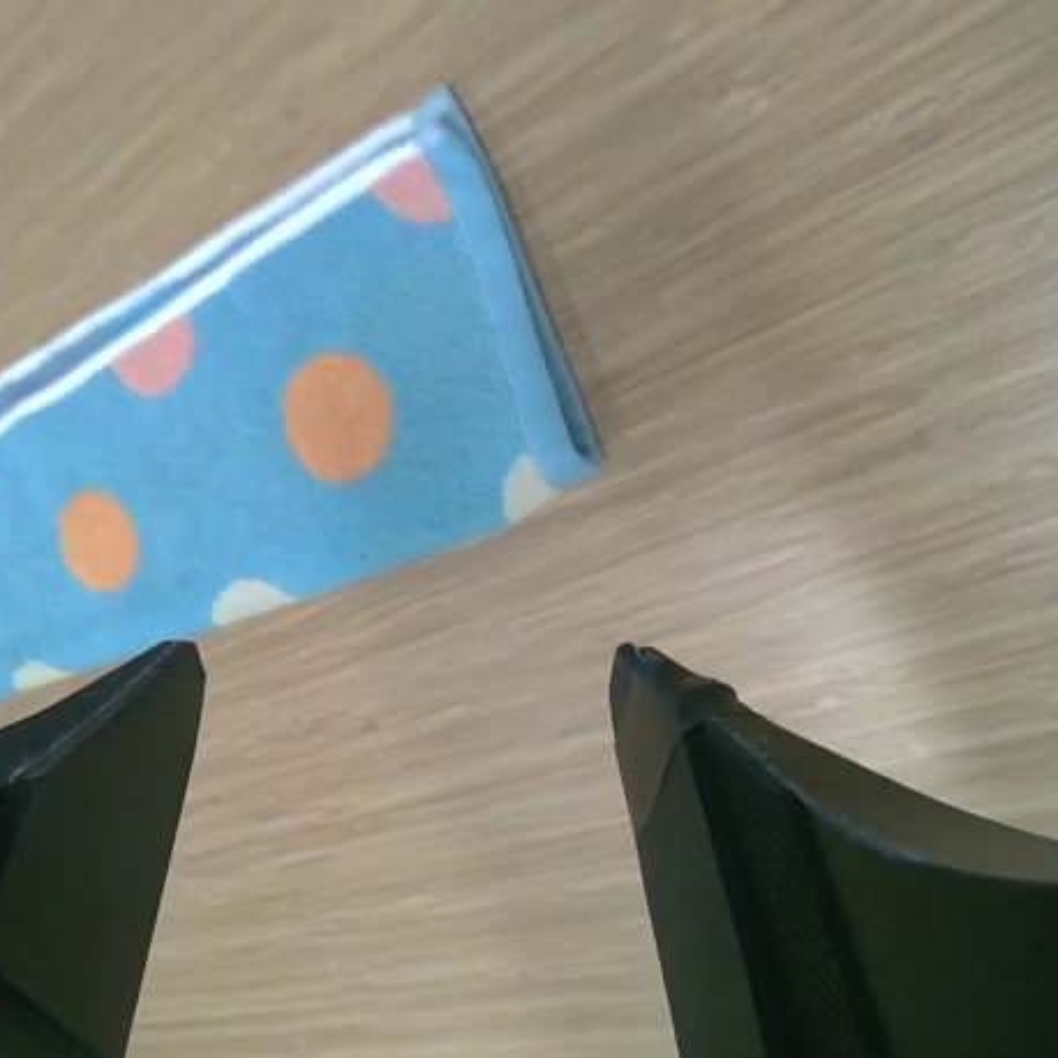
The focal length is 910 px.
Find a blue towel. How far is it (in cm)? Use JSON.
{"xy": [336, 398], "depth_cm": 31.5}
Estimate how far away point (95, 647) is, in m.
0.40
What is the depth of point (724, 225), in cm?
25.2
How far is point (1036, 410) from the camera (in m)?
0.23
